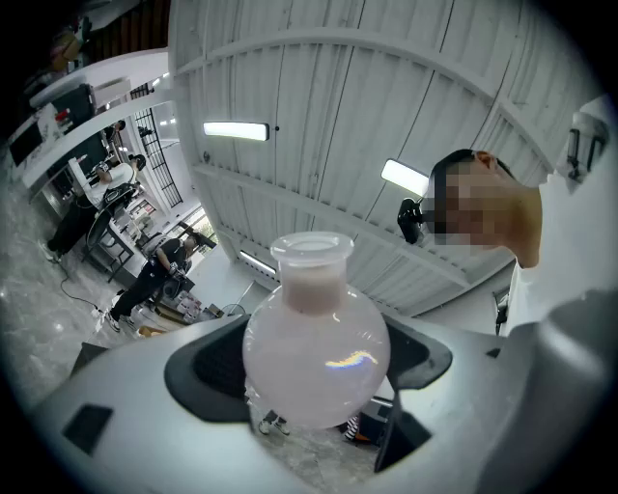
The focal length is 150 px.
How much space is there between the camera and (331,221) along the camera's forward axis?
1890 mm

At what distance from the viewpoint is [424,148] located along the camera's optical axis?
3.345ft

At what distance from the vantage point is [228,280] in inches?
185.30

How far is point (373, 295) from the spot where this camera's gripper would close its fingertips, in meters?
3.50

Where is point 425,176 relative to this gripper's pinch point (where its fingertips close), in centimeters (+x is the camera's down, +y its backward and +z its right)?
(-62.4, -84.0, 91.8)

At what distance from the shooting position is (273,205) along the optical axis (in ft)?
7.95

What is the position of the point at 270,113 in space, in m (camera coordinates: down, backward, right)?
(-1.580, -1.348, -0.491)

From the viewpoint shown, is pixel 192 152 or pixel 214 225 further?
pixel 214 225

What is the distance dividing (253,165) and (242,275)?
407.4cm

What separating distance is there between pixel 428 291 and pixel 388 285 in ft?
2.61

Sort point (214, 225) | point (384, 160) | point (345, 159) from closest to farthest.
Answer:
point (384, 160) < point (345, 159) < point (214, 225)

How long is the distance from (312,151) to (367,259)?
183.9cm

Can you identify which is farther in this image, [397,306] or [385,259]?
[397,306]

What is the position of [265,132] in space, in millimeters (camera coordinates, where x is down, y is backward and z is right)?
(-1177, -1254, -488)

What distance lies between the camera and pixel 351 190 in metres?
1.69

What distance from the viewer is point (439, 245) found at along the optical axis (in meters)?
1.55

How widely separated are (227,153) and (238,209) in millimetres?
1228

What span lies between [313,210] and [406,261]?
1643mm

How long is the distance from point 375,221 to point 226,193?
2913 mm

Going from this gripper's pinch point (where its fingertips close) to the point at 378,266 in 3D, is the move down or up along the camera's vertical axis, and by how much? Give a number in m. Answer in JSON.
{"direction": "down", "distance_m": 0.319}

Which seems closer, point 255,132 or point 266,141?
point 255,132

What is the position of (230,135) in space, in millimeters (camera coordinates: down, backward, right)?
(-1356, -1400, -1004)

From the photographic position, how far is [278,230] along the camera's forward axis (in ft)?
9.37

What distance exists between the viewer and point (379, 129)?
3.598 feet

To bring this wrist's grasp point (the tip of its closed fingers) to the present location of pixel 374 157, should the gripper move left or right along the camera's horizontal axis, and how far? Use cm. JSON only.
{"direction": "right", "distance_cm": 63.4}

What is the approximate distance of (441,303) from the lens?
2.02 meters

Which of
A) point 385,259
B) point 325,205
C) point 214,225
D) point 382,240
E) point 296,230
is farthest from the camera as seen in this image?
point 214,225
